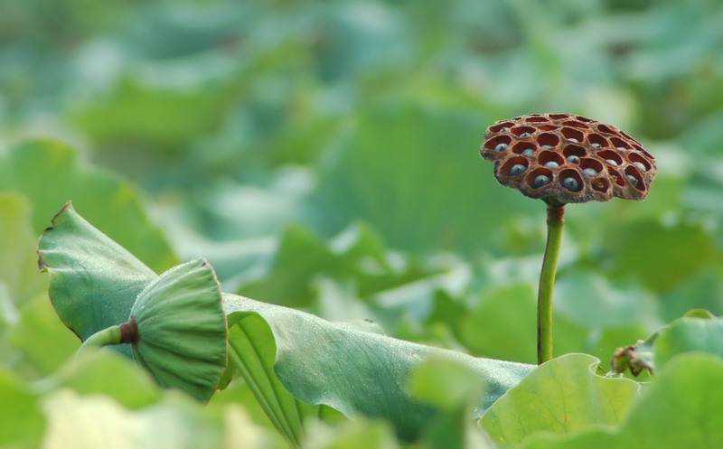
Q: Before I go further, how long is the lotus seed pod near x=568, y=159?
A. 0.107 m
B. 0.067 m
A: A
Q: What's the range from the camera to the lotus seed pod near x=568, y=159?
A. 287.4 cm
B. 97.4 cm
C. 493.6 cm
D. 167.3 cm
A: B
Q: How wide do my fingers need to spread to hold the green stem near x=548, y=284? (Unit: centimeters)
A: 0.8 cm
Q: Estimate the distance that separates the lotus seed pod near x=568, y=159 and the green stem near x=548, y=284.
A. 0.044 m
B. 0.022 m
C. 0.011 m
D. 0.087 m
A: D
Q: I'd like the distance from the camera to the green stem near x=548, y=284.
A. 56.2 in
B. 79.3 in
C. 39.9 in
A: C
